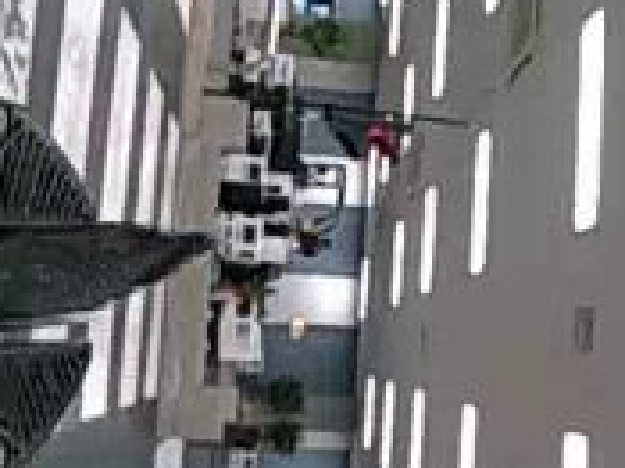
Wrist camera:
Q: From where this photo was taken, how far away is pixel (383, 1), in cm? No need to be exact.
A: 814 centimetres.
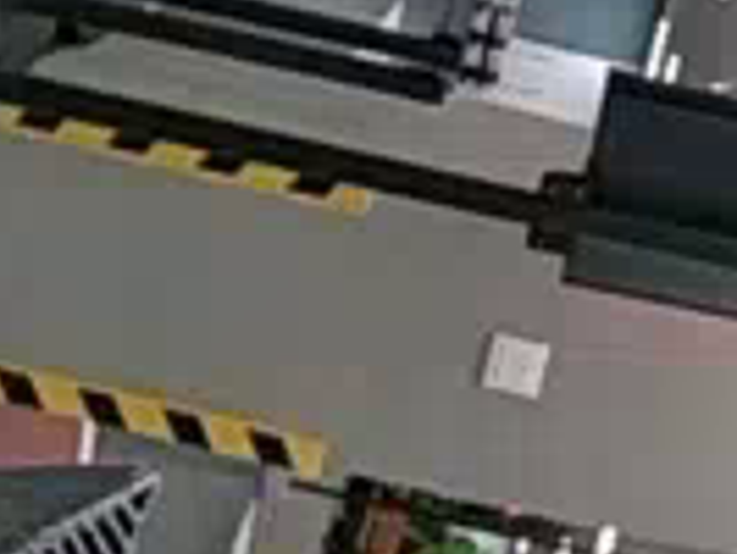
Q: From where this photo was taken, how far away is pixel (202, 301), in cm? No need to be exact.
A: 256 centimetres.
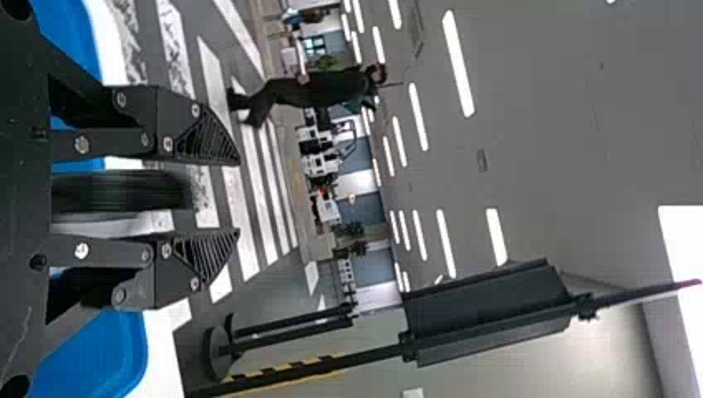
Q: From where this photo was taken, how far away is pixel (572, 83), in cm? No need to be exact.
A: 241 centimetres.
